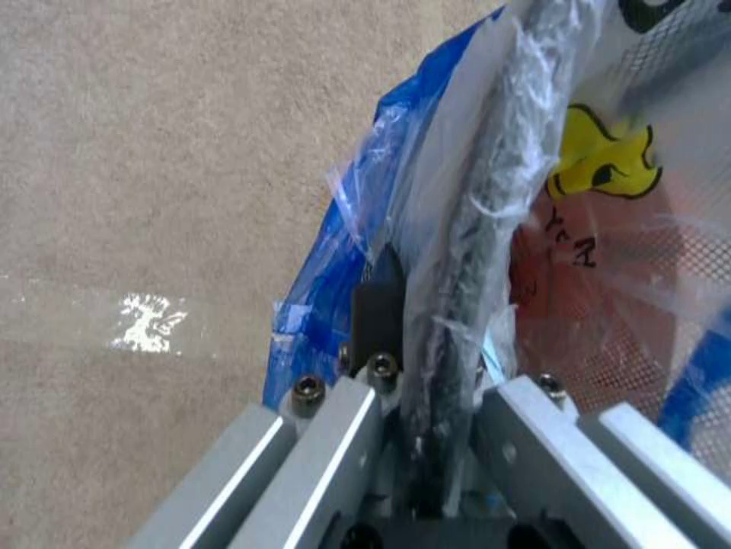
(1) How far back from the lens is the spot at (266,454)?
Solution: 78 mm
(2) Along the viewing direction, how far away is the spot at (299,73)?
Solution: 474 mm
(3) Which is nearer to the camera, would you say: the spot at (231,451) or the spot at (333,40)?
Solution: the spot at (231,451)
(4) What distance separates the spot at (140,162) from the camera?
Solution: 382 mm
